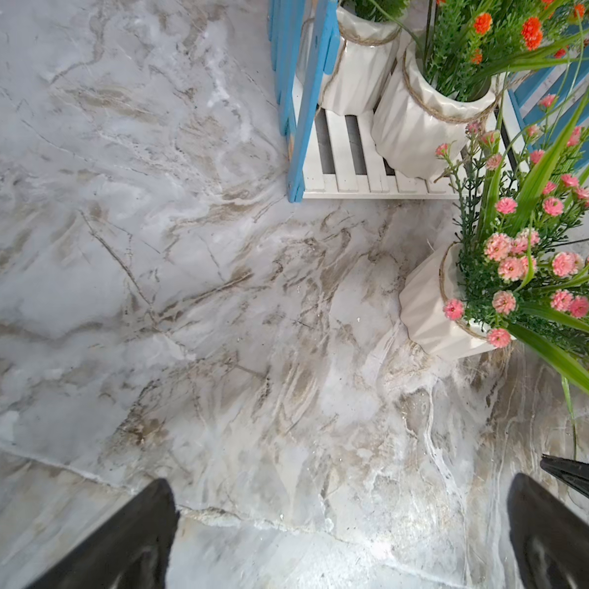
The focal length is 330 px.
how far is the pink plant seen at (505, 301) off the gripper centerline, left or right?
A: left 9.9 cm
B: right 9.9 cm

B

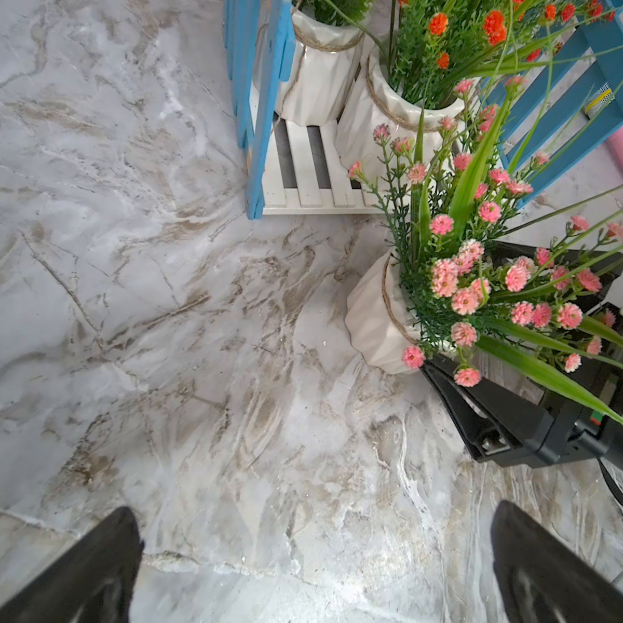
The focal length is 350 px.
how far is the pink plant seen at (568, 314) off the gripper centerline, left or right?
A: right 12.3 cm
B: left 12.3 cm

A

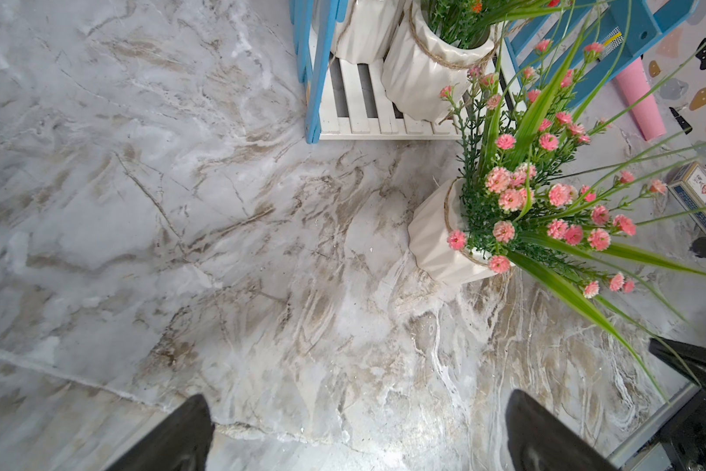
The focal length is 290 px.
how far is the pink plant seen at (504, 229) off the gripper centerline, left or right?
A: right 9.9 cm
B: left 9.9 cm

A

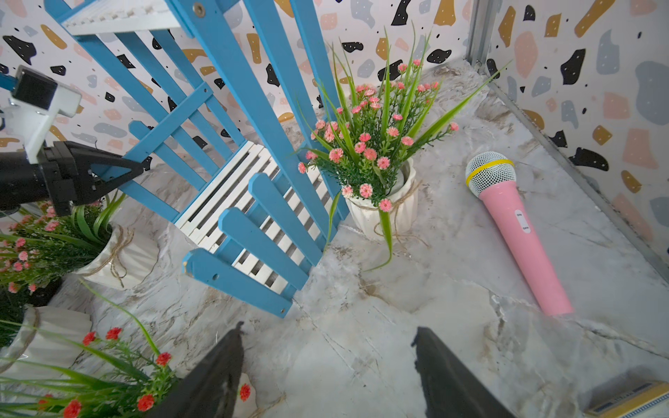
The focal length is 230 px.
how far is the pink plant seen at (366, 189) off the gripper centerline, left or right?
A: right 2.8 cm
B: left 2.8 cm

A

